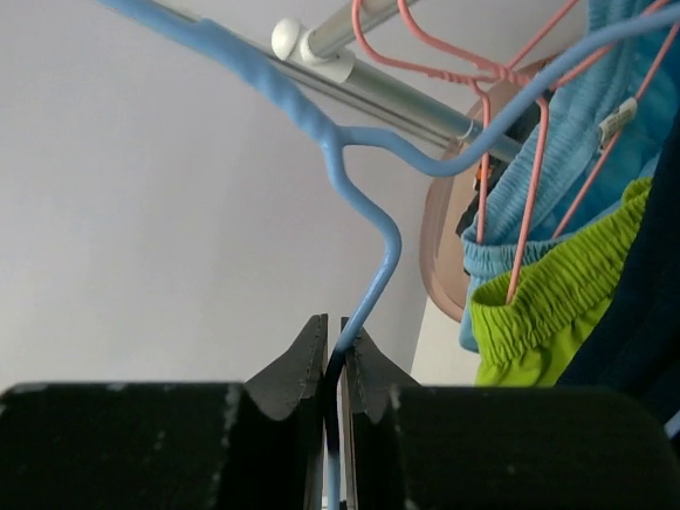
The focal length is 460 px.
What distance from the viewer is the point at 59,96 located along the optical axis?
26.84 inches

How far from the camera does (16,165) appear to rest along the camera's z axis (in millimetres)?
667

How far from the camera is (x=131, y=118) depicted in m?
0.73

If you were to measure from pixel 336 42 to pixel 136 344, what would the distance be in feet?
2.13

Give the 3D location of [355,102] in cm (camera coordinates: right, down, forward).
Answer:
(3.1, -30.2, 88.8)

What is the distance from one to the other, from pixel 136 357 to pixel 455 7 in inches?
29.65

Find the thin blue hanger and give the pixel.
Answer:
(371, 293)

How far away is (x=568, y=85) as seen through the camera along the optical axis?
0.994ft

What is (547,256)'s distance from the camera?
29.5 centimetres

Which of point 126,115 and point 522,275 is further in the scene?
point 126,115

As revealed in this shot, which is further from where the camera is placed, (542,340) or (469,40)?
(469,40)

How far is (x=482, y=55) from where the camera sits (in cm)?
77.6

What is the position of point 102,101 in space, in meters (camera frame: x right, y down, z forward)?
(-0.373, -0.243, 0.708)

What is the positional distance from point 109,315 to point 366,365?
75.7 centimetres

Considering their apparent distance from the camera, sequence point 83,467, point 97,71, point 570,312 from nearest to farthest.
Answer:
point 83,467 < point 570,312 < point 97,71

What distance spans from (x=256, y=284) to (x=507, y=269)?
0.60m

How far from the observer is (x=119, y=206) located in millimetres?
733

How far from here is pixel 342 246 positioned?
91.8cm
